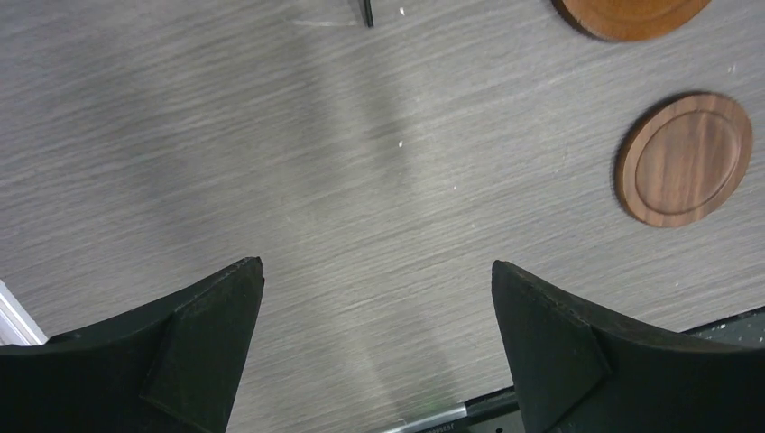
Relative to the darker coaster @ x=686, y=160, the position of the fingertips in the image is lower.
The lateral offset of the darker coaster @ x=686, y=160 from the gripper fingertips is 20.2cm right.
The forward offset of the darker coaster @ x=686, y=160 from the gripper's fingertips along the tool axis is 10.9cm.
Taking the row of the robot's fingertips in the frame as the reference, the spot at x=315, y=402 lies below it.
